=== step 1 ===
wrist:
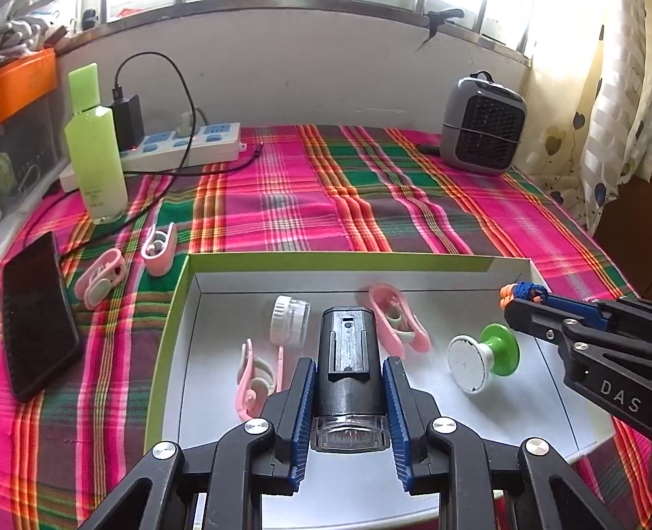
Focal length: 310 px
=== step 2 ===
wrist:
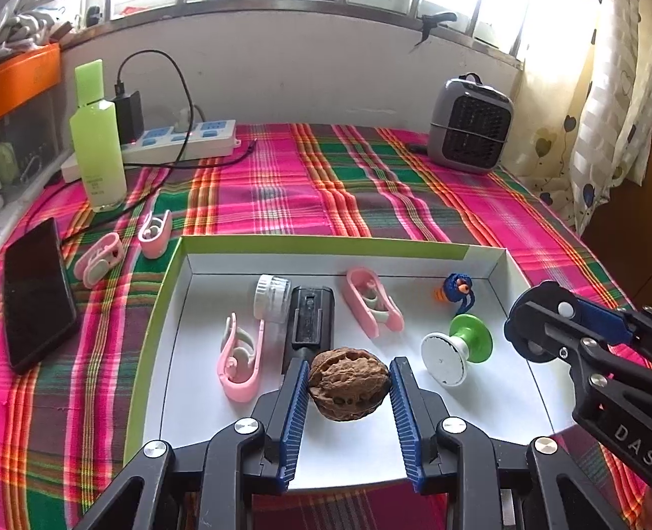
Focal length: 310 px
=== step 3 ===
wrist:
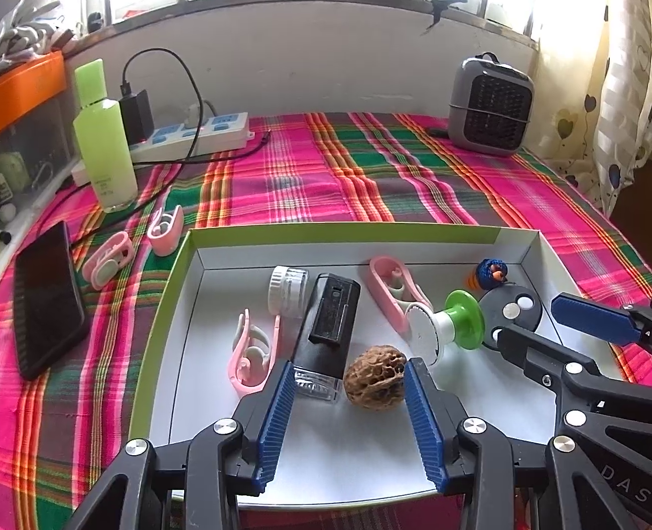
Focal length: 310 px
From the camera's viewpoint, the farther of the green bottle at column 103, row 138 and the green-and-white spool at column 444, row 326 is the green bottle.
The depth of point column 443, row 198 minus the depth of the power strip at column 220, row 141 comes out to -6.0 cm.
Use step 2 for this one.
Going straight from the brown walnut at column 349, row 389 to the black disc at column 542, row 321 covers 10.2 cm.
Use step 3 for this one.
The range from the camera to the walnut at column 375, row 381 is 12.3 cm.
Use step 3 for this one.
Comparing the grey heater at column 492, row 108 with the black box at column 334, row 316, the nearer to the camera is the black box.
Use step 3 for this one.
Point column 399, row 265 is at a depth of 18.0 cm.
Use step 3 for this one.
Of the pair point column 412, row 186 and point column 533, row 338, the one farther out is point column 412, row 186.
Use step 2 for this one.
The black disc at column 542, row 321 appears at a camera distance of 12.3 cm.
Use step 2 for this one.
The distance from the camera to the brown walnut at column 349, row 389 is 9.9 cm.
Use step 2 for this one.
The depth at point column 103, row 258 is 19.5 cm.
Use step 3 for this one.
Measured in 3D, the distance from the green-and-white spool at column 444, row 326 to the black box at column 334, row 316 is 5.4 cm.
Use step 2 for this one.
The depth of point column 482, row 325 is 16.1 cm.
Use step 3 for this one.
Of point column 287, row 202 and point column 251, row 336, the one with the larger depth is point column 287, row 202.
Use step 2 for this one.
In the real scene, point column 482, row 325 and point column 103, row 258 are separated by 27.0 cm, point to point.
